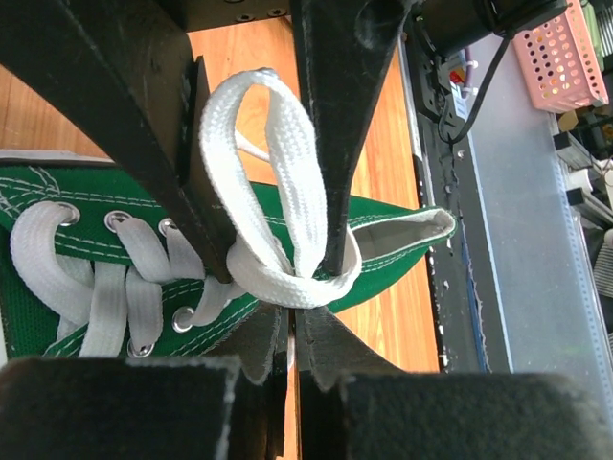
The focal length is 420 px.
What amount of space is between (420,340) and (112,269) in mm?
255

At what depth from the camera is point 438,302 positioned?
0.351 meters

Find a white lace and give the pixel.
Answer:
(293, 278)

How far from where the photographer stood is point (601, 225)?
35.32 inches

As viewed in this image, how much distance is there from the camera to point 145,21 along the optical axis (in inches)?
3.30

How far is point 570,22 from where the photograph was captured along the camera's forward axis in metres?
0.692

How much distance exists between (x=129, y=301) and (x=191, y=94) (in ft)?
0.212

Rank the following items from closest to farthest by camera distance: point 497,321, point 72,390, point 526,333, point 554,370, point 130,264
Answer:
point 72,390
point 130,264
point 497,321
point 526,333
point 554,370

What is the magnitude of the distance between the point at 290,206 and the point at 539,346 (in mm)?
504

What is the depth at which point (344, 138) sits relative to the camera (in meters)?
0.090

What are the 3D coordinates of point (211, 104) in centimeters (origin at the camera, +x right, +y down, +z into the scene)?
(-1.9, -2.4, 8.0)

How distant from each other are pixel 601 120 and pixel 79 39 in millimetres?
4445

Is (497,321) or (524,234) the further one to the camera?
(524,234)

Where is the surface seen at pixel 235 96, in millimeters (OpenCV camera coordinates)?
(-14, -26, 80)

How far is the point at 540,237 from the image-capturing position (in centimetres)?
58.7

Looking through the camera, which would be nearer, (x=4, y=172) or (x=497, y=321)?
(x=4, y=172)

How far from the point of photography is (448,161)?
42.4 cm

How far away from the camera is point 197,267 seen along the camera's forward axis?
0.460 ft
